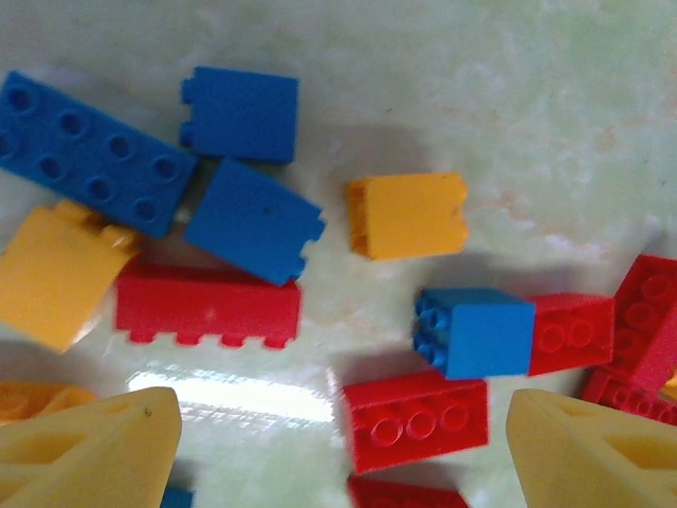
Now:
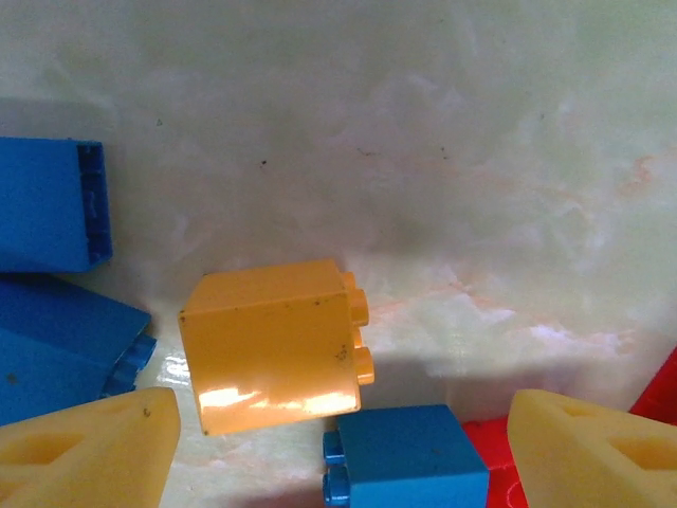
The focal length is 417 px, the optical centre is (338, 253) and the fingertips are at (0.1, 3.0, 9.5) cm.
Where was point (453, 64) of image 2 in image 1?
[501, 59]
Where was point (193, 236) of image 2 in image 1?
[341, 154]
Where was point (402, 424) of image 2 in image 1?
[470, 292]
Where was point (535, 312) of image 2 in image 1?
[548, 225]
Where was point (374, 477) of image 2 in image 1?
[466, 302]
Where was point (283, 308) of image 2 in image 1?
[425, 178]
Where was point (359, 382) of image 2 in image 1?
[460, 237]
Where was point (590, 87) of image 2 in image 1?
[580, 80]
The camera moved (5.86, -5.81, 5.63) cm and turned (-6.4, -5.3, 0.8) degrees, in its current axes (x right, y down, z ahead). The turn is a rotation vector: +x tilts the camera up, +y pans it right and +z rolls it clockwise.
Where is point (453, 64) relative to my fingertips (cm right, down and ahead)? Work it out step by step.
In image 1: (501, 59)
Lens distortion: small
With the camera's turn undone = (501, 59) rotated by (6.4, 5.3, -0.8) degrees = (556, -14)
Parallax in x = 556 - 453 = 103 px
Pixels from centre = 556 - 338 = 218 px
Depth = (focal length × move right - pixels from centre × move ahead) / parallax = (417 × 5.86 - 218 × 5.63) / 103 = (2443.62 - 1227.34) / 103 = 1216.28 / 103 = 11.8 cm
Right of the camera = (x - centre x) × depth / focal length = (453 - 338) × 11.8 / 417 = 3.3 cm
Down from the camera = (y - centre y) × depth / focal length = (64 - 253) × 11.8 / 417 = -5.3 cm
Offset = (right, down, depth) - fingertips = (3.3, -5.3, 11.8) - (0.1, 3.0, 9.5) = (3.2, -8.3, 2.3) cm
Between the fingers? no
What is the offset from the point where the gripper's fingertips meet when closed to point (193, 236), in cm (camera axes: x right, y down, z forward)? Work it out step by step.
In image 1: (341, 154)
Lens distortion: small
With the camera's turn undone = (341, 154) rotated by (6.4, 5.3, -0.8) degrees = (379, 102)
Parallax in x = 379 - 193 = 186 px
Pixels from centre = 379 - 338 = 41 px
Depth = (focal length × move right - pixels from centre × move ahead) / parallax = (417 × 5.86 - 41 × 5.63) / 186 = (2443.62 - 230.83) / 186 = 2212.79 / 186 = 11.9 cm
Right of the camera = (x - centre x) × depth / focal length = (193 - 338) × 11.9 / 417 = -4.1 cm
Down from the camera = (y - centre y) × depth / focal length = (236 - 253) × 11.9 / 417 = -0.5 cm
Offset = (right, down, depth) - fingertips = (-4.1, -0.5, 11.9) - (0.1, 3.0, 9.5) = (-4.2, -3.5, 2.4) cm
Between the fingers? no
